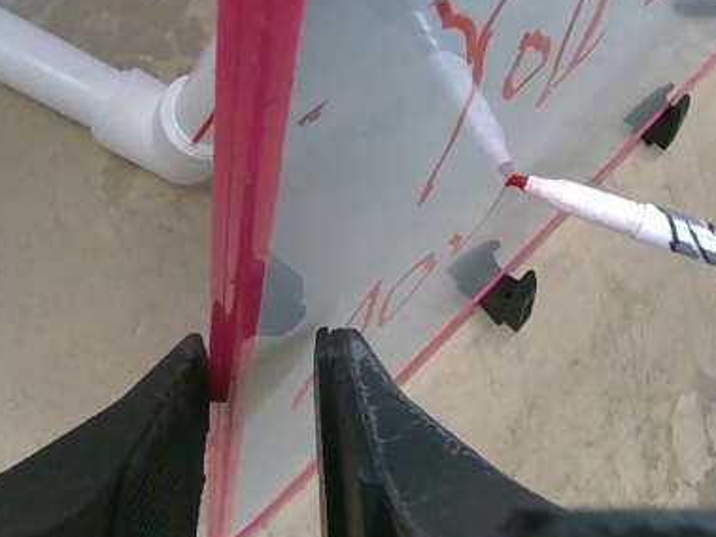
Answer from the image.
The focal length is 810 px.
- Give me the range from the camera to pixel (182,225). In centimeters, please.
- 32.8 centimeters
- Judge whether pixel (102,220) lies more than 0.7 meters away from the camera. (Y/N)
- N
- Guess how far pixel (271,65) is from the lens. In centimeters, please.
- 6.8 centimeters
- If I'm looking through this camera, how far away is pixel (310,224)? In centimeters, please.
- 10.7 centimeters
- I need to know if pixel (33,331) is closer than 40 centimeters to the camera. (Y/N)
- Y
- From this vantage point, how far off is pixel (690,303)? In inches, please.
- 17.3 inches
